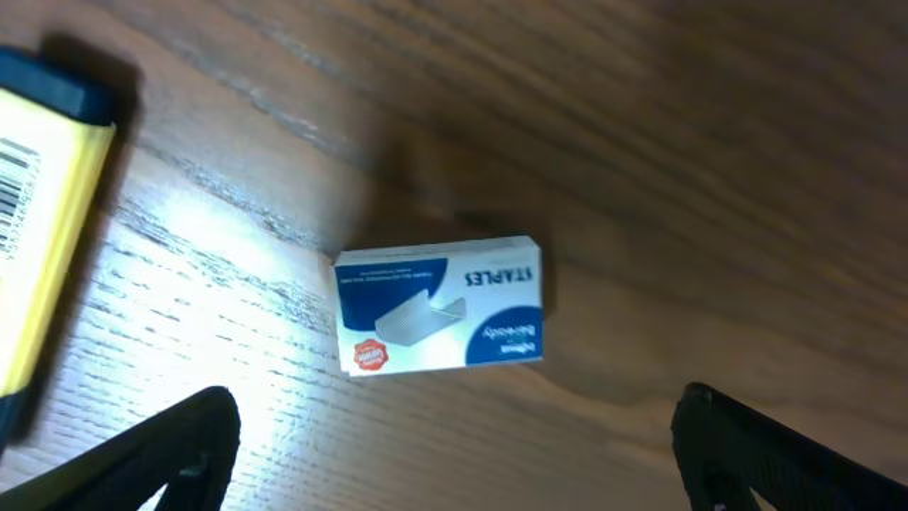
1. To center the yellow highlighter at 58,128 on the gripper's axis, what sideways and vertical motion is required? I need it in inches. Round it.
left: 3 / up: 2
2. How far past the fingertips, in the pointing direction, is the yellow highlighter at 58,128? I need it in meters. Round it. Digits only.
0.03
